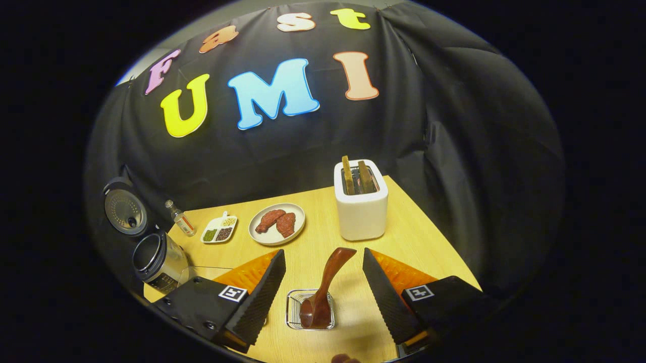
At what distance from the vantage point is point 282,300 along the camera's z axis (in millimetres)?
267

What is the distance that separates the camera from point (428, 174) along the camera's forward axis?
71.9 centimetres

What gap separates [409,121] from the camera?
2.210 ft

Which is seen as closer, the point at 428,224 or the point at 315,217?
the point at 428,224

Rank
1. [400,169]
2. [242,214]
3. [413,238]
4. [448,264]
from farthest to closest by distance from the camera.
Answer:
1. [400,169]
2. [242,214]
3. [413,238]
4. [448,264]

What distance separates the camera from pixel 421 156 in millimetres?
730

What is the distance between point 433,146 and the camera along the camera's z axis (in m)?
0.664

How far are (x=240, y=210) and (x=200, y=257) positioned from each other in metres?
0.315

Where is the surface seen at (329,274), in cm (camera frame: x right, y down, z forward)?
(0.8, 14.8, 20.4)

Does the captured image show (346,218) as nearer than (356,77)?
Yes

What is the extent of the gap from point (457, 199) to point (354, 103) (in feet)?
2.287

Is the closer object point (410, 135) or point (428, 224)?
point (428, 224)

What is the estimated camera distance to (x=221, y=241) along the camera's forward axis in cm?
45.8

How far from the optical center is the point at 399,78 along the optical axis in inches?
22.53

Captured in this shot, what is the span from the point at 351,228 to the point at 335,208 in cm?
18.4

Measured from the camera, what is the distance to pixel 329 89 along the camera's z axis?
1.879 feet

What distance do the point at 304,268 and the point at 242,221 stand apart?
366 millimetres

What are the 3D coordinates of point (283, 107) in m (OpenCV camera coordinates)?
(-0.164, -0.360, 0.577)

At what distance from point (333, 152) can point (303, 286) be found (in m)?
0.611

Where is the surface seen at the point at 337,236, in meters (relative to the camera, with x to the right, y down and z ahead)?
(0.038, 0.165, 0.443)

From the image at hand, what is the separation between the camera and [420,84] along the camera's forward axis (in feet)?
1.862

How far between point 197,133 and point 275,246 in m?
0.644

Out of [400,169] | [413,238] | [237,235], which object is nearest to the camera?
[413,238]
